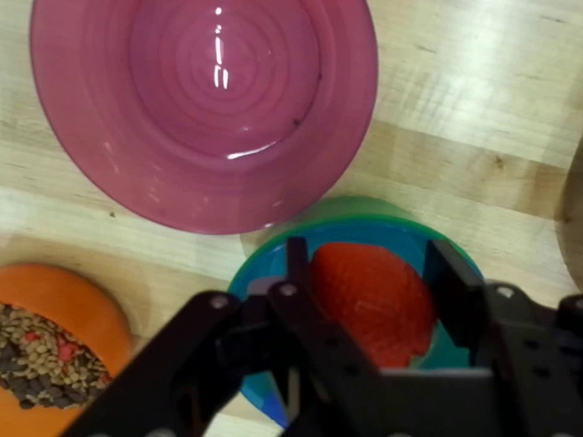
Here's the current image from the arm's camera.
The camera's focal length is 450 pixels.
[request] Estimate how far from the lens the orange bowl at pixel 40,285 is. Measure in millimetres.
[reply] 225 millimetres
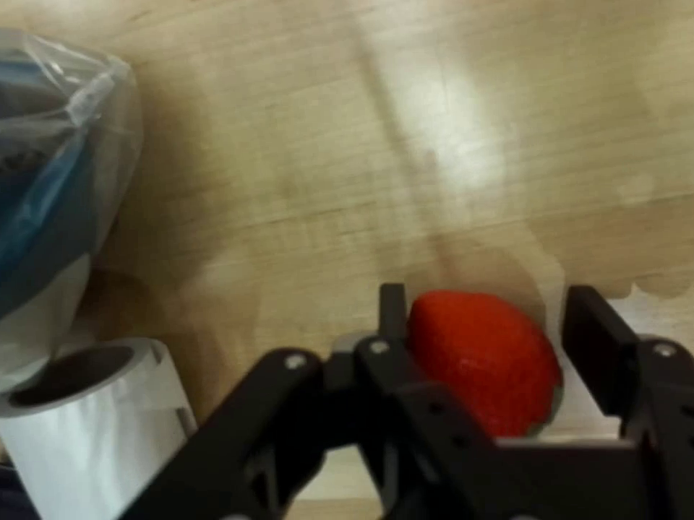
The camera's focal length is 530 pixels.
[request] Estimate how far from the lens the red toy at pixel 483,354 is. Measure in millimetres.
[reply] 138 millimetres
